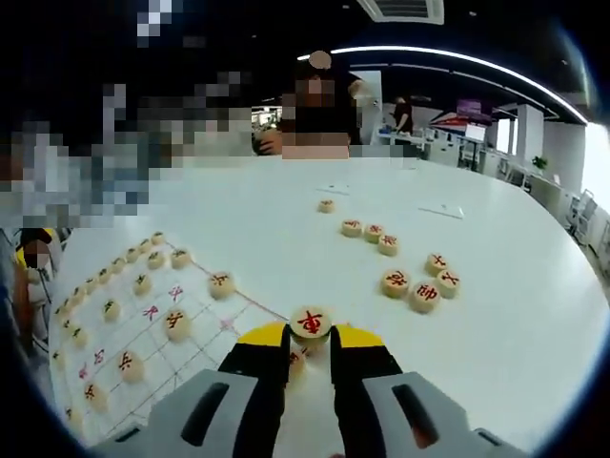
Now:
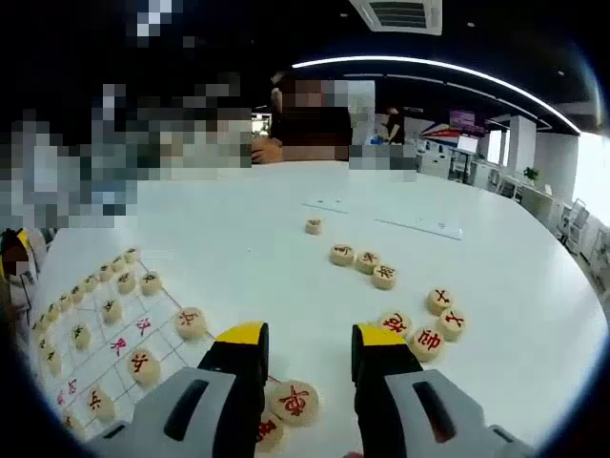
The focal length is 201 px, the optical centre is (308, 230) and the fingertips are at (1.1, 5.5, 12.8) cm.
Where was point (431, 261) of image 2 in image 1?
[431, 234]
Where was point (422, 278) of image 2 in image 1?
[423, 245]
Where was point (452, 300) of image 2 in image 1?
[448, 264]
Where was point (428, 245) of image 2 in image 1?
[429, 221]
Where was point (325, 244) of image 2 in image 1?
[336, 220]
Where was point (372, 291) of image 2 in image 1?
[377, 256]
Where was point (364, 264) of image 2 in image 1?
[370, 235]
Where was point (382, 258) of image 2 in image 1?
[385, 229]
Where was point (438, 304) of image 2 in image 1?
[436, 266]
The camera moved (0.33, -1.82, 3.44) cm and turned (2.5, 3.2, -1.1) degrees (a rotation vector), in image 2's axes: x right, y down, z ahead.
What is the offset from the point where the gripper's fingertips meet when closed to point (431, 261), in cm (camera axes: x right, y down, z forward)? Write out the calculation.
Same point in image 1: (431, 234)
Lens distortion: too large to triangulate
Depth by eye ~ 20.8 cm
Right of the camera ~ 14.7 cm
Down from the camera ~ 3.8 cm
From the fingertips = (right, down, depth) - fingertips = (14.7, 3.8, 20.8) - (1.1, 5.5, 12.8) = (13.6, -1.7, 8.0) cm
Is that point where the fingertips would close? no
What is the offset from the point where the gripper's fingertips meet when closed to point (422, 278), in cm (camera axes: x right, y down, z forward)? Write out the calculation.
Same point in image 1: (423, 245)
Lens distortion: too large to triangulate
Depth by eye ~ 18.4 cm
Right of the camera ~ 12.0 cm
Down from the camera ~ 5.0 cm
From the fingertips = (right, down, depth) - fingertips = (12.0, 5.0, 18.4) - (1.1, 5.5, 12.8) = (10.9, -0.5, 5.6) cm
Is that point where the fingertips would close? no
